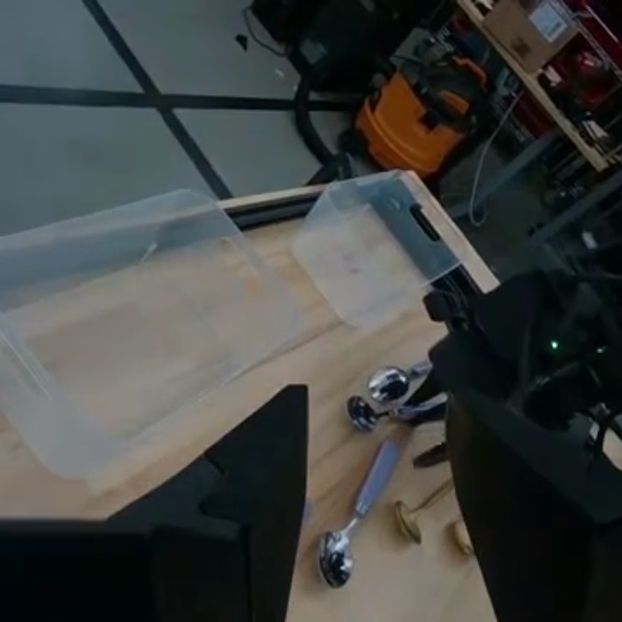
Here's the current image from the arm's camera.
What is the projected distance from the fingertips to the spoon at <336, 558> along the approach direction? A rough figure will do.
9 inches
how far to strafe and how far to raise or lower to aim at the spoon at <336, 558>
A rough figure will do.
Left by 0 inches, down by 10 inches
